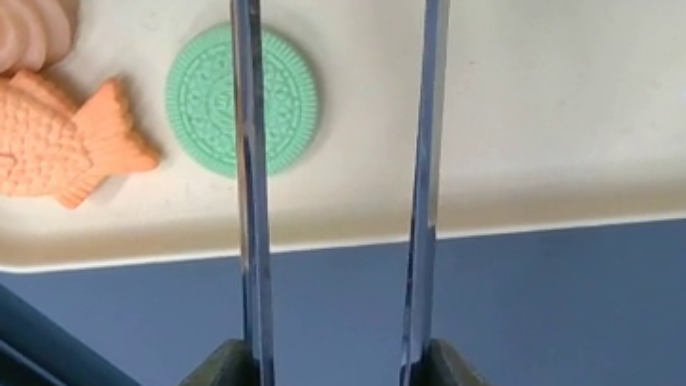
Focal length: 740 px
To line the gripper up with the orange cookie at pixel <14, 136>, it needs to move 0.093 m to the left.
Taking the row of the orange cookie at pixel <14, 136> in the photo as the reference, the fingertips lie below it.
